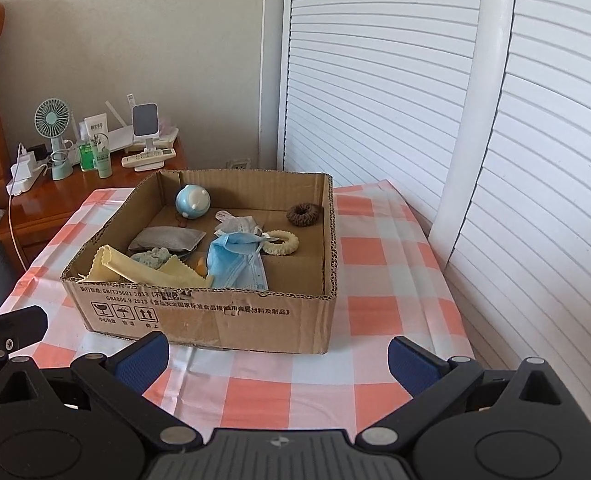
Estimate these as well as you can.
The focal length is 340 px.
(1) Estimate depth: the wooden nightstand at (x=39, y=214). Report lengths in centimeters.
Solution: Roughly 58.3 cm.
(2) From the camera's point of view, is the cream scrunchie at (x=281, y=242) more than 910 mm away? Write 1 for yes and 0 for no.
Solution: 0
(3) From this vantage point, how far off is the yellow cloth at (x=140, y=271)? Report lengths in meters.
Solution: It's 0.262 m away.
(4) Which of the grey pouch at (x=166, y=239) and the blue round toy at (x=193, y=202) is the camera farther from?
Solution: The blue round toy sits farther back.
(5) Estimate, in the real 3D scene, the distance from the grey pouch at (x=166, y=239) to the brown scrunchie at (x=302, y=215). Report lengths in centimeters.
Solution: The distance is about 17.7 cm.
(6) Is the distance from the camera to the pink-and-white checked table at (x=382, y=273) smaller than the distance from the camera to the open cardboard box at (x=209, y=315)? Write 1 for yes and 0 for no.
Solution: 0
